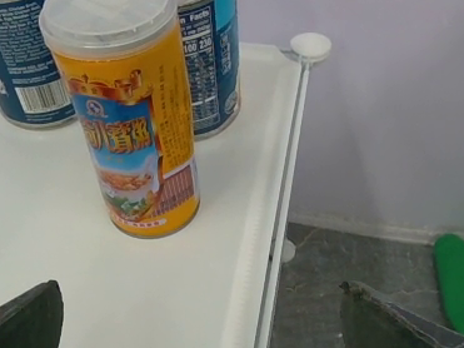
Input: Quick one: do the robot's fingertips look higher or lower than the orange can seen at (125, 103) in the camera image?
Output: lower
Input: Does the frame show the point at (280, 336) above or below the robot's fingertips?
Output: below
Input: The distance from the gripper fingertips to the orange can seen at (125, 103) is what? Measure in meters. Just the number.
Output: 0.128
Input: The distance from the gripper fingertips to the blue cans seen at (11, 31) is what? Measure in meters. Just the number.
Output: 0.260
